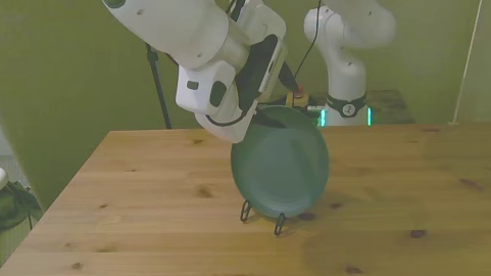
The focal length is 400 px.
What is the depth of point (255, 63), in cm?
56.6
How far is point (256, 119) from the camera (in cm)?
60.7
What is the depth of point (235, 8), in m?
0.533
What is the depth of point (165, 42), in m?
0.441
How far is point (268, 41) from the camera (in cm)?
57.7
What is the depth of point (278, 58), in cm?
61.3
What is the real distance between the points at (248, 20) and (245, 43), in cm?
4.7
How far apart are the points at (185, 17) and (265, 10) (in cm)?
16.1
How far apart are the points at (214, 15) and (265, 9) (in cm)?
11.2
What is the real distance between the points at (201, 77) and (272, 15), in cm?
15.0
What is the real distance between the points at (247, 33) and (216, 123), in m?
0.130
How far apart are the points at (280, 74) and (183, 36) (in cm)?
21.8
